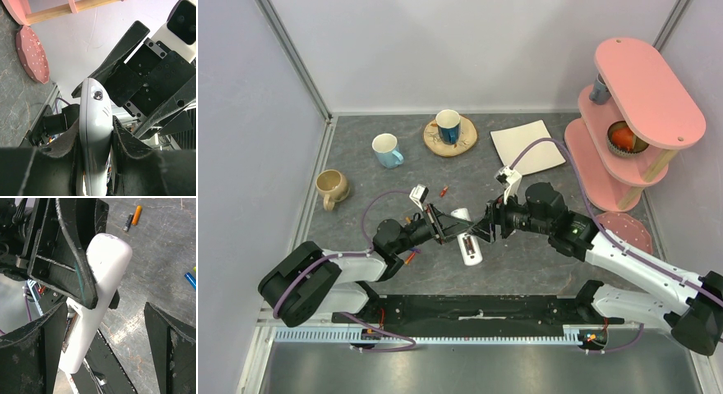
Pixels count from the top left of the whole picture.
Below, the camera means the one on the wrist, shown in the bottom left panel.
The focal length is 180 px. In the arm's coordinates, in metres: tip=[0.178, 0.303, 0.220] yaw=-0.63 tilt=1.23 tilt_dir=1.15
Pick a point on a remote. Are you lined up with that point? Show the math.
Remote: at (104, 275)
Going straight down, the gripper lands at: (105, 306)
Error right in the image ≈ 0.005 m
Error up in the image ≈ 0.024 m
Image right, in the arm's axes = (cos(yaw), sin(yaw)) = (cos(-0.63), sin(-0.63)) = (0.808, -0.589)
Image up, in the arm's axes = (-sin(yaw), cos(yaw)) = (0.589, 0.808)
Move = error right × image right + error up × image up = 0.005 × (0.808, -0.589) + 0.024 × (0.589, 0.808) = (0.018, 0.016) m
Target = tip + move = (0.178, 0.303) + (0.018, 0.016) = (0.196, 0.319) m
Distance to move = √(0.018² + 0.016²) = 0.024 m
Lined up (within 0.02 m)? 0.024 ≥ 0.02, so no
